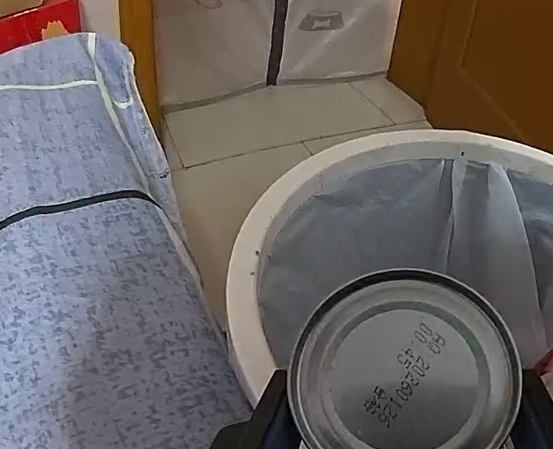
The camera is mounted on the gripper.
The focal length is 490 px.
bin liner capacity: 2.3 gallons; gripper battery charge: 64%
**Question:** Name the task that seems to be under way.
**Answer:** Throwing a can into a bin

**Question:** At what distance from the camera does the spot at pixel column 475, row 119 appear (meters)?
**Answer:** 1.075 m

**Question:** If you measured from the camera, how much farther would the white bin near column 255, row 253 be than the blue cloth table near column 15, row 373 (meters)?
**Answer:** 0.047 m

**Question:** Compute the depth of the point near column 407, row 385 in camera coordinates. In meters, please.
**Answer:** 0.096 m

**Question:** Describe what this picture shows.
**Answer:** A gripper holds a metal can with printed markings on its end over a lined white bin, beside a blue patterned cloth surface on a tiled floor.

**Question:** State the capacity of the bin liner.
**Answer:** The bin liner has a capacity of 2.3 gallons.

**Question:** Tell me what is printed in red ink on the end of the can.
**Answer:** The printing on the end of the can is dark, not red, and appears to be a date or batch code.

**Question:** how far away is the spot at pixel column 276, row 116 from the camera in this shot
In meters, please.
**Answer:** 1.342 m

